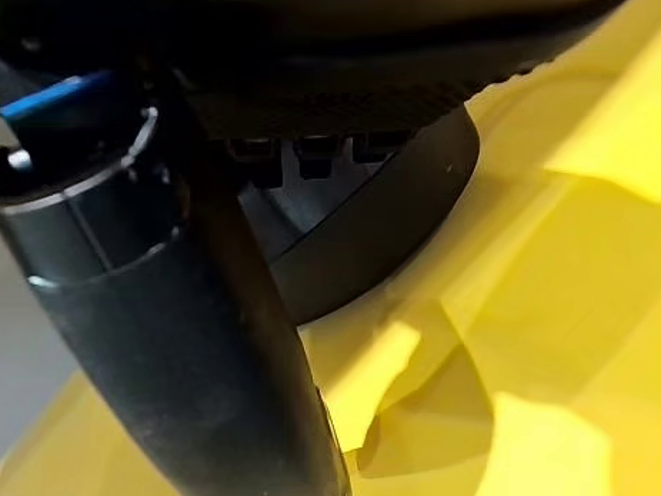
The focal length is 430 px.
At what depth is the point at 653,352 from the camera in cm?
12.7

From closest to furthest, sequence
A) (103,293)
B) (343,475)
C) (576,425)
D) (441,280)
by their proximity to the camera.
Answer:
1. (103,293)
2. (343,475)
3. (576,425)
4. (441,280)

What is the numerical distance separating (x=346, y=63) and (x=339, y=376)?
0.513 ft

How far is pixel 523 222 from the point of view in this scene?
18.4 centimetres

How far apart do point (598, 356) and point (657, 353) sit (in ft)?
0.044

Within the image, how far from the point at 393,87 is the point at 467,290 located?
0.421 ft

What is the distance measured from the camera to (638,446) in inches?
4.48

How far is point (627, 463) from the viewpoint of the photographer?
0.113 m

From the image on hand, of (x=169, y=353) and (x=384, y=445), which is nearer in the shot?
(x=169, y=353)

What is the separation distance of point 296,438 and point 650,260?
129mm

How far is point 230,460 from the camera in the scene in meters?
0.068

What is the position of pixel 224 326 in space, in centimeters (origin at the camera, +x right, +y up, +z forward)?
(-1.5, -1.1, 6.1)

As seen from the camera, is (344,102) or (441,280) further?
(441,280)

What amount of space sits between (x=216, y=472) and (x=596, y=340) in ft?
0.399

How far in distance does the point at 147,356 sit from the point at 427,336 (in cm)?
13.6

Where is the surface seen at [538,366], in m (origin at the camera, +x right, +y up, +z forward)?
(0.066, -0.038, 0.143)

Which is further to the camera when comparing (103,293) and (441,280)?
(441,280)

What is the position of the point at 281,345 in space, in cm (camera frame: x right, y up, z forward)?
(-0.8, -1.6, 6.9)

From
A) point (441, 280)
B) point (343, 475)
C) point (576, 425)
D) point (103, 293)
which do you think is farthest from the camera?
point (441, 280)

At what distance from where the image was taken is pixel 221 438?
6.6 centimetres

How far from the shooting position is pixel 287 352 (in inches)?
2.79

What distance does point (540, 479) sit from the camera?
0.399ft

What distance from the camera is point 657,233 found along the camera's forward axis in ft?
0.492
